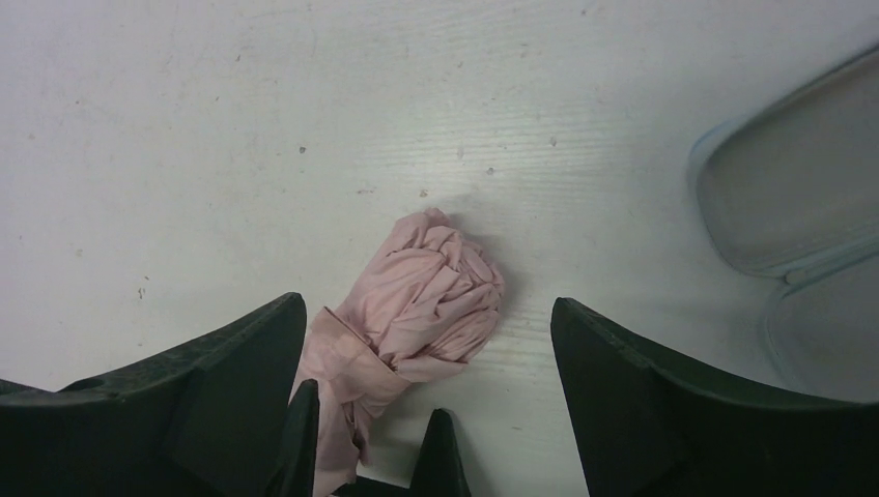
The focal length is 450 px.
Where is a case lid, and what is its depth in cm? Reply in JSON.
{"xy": [786, 163], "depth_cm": 20.7}
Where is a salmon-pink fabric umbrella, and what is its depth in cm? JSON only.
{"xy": [407, 330], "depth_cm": 21.2}
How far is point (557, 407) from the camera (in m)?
0.254
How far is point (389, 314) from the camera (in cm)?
22.5
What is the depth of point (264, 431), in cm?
11.3
